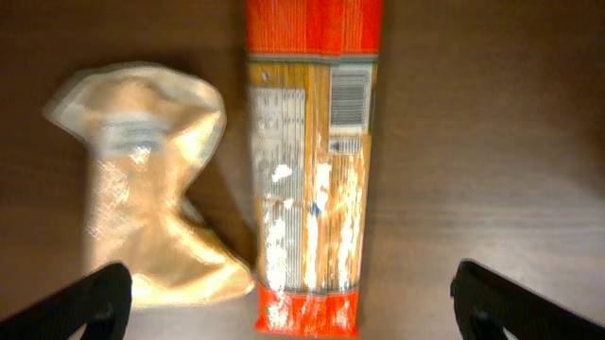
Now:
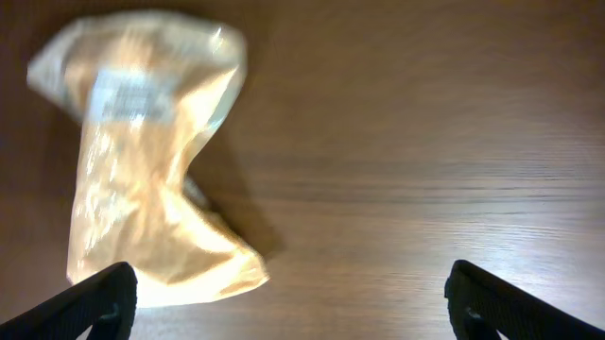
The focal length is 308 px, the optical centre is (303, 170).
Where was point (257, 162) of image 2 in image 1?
[244, 186]
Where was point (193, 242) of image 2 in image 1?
[190, 254]
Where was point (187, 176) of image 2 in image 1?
[184, 197]
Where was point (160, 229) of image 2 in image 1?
[163, 242]
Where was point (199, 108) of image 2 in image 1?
[191, 144]
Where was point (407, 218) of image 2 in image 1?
[380, 237]
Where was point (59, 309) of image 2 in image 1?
on the gripper
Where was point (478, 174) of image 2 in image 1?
[445, 200]
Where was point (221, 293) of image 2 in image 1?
[214, 296]
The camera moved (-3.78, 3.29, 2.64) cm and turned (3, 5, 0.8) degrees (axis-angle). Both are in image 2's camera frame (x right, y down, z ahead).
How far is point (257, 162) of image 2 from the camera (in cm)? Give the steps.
Same point in image 1: (244, 186)
Lens distortion: small
Corrected for the turn = (244, 186) rotated by (-3, -5, -0.8) degrees = (216, 204)
Disparity in y = 204 - 162 = 42 px
Pixels from centre = 204 - 170 = 34 px
Depth = (focal length * move down - pixels from centre * move ahead) / disparity = (308 * 3.29 - 34 * 2.64) / 42 = (1013.32 - 89.76) / 42 = 923.56 / 42 = 22.0 cm
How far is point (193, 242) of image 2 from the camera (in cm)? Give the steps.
Same point in image 1: (190, 254)
Lens distortion: small
Corrected for the turn = (190, 254) rotated by (-3, -5, -0.8) degrees = (158, 277)
Disparity in x = 158 - 193 = -35 px
Pixels from centre = 158 - 303 = -145 px
Depth = (focal length * move right - pixels from centre * move ahead) / disparity = (308 * (-3.78) - (-145) * 2.64) / (-35) = (-1164.24 - (-382.8)) / (-35) = -781.44 / (-35) = 22.3 cm
